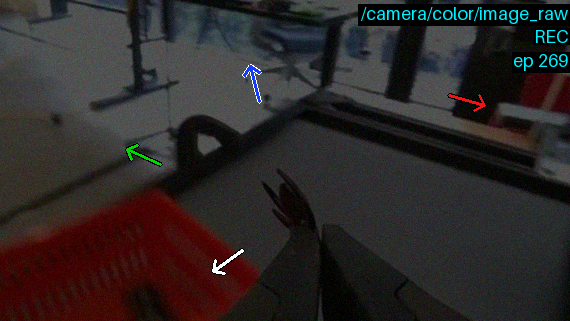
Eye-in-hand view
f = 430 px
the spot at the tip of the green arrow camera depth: 2.21 metres
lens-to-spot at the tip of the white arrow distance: 0.25 metres
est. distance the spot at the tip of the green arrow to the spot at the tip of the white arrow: 2.11 metres
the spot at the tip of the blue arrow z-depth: 3.36 metres
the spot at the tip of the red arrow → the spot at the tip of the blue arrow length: 1.70 metres
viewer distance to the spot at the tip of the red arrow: 2.55 metres
